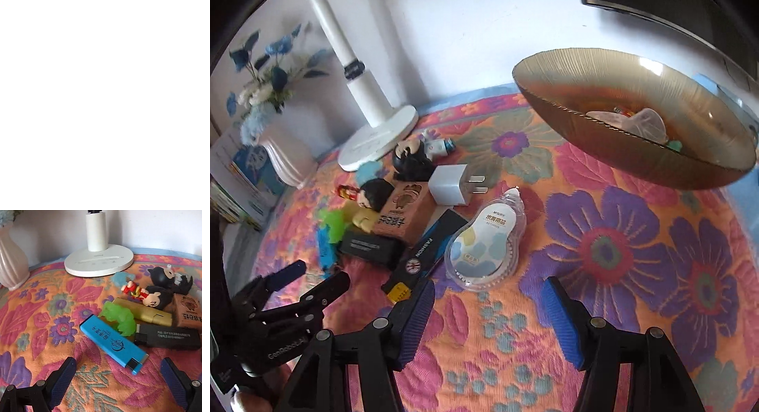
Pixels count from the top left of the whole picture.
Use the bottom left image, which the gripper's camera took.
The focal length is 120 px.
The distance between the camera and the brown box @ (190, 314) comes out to 131mm.
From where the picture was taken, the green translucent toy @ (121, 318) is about 127mm away.
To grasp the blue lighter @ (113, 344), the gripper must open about 24mm.
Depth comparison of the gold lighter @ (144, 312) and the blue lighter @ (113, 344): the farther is the gold lighter.
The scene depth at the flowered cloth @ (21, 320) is 149mm.
